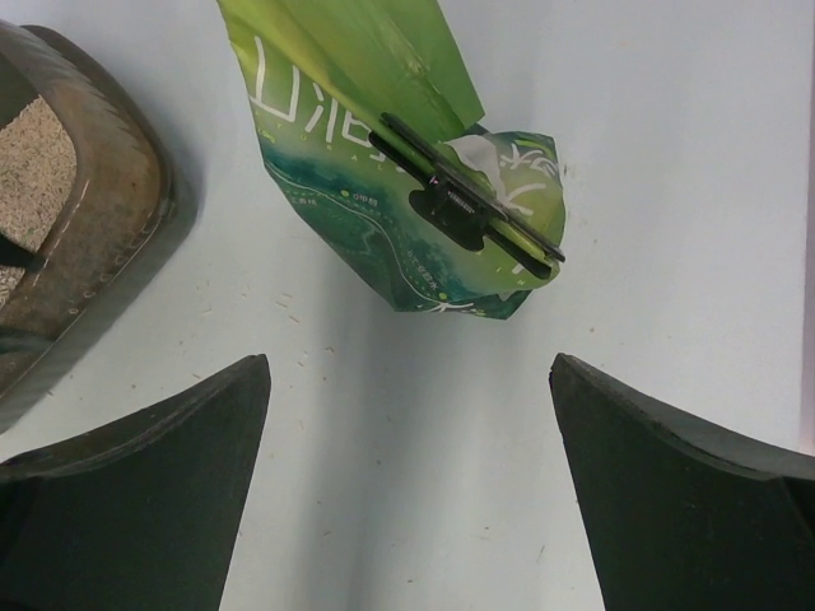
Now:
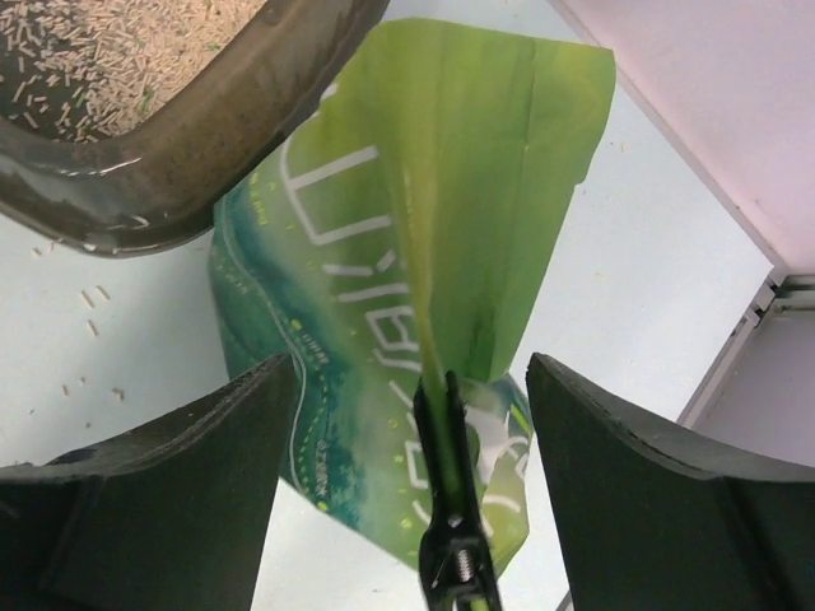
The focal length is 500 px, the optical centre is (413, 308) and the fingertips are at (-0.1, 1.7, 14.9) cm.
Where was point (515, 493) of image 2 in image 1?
[536, 179]
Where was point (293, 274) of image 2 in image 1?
[306, 154]
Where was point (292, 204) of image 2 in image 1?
[268, 111]
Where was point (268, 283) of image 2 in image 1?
[310, 179]
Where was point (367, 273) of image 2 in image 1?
[320, 109]
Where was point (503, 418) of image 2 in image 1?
[508, 147]
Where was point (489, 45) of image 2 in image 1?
out of view
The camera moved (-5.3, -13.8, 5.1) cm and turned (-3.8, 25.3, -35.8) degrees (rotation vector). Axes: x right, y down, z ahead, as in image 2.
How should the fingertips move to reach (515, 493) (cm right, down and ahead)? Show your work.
In image 1: (536, 179)
Lens distortion: small
With the camera's turn undone = (536, 179) rotated by (3.8, -25.3, 35.8) degrees = (387, 179)
Parallax in y = 179 - 493 = -314 px
Pixels from centre = 179 - 308 = -129 px
Depth = (focal length · move down - pixels from centre · move ahead) / parallax = (500 · (-13.8) - (-129) · 5.1) / (-314) = (-6900 - (-657.9)) / (-314) = -6242.1 / (-314) = 19.9 cm
Right of the camera = (x - centre x) · depth / focal length = (515 - 413) · 19.9 / 500 = 4.1 cm
Down from the camera = (y - centre y) · depth / focal length = (493 - 308) · 19.9 / 500 = 7.4 cm
Offset = (right, down, depth) - fingertips = (4.1, 7.4, 19.9) - (-0.1, 1.7, 14.9) = (4.2, 5.7, 5.0) cm
Between the fingers? no
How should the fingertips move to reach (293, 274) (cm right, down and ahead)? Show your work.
In image 1: (306, 154)
Lens distortion: small
With the camera's turn undone = (306, 154) rotated by (3.8, -25.3, 35.8) degrees = (201, -26)
Parallax in y = -26 - 274 = -300 px
Pixels from centre = -26 - 308 = -334 px
Depth = (focal length · move down - pixels from centre · move ahead) / parallax = (500 · (-13.8) - (-334) · 5.1) / (-300) = (-6900 - (-1703.4)) / (-300) = -5196.6 / (-300) = 17.3 cm
Right of the camera = (x - centre x) · depth / focal length = (293 - 413) · 17.3 / 500 = -4.2 cm
Down from the camera = (y - centre y) · depth / focal length = (274 - 308) · 17.3 / 500 = -1.2 cm
Offset = (right, down, depth) - fingertips = (-4.2, -1.2, 17.3) - (-0.1, 1.7, 14.9) = (-4.1, -2.9, 2.4) cm
Between the fingers? no
